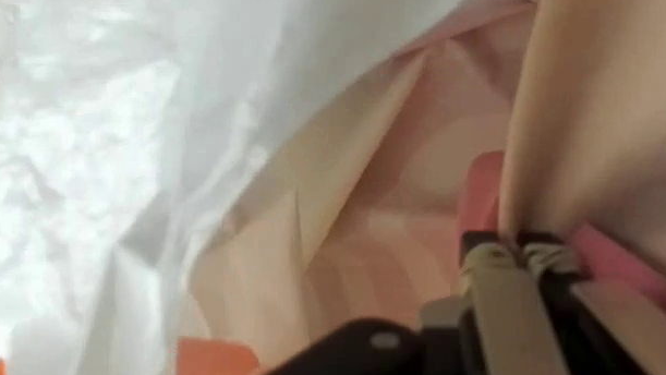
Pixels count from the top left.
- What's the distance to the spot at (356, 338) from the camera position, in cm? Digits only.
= 11.6
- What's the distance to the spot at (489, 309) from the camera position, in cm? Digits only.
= 11.8
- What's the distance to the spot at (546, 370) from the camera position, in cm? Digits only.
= 10.1
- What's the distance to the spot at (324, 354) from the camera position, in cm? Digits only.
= 11.1
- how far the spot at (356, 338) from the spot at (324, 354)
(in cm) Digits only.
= 0.7
